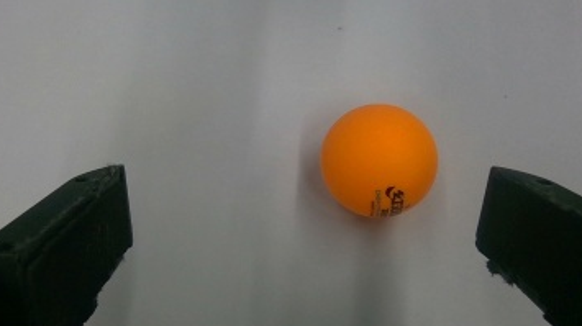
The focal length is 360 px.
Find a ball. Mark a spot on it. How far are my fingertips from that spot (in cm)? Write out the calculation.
Where the fingertips would meet: pixel (304, 174), depth ≈ 11.2 cm
Ball: pixel (379, 159), depth ≈ 11.4 cm
Forward = object depth - fingertip depth = 11.4 - 11.2 = 0.2 cm
Right of the fingertips ≈ 2.4 cm
Down from the fingertips ≈ -0.5 cm
Total distance = sqrt(forward^2 + right^2 + down^2) = sqrt(0.2^2 + 2.4^2 + (-0.5)^2) = 2.5 cm
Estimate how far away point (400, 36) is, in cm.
16.5
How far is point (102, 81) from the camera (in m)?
0.180
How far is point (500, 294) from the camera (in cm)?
12.8
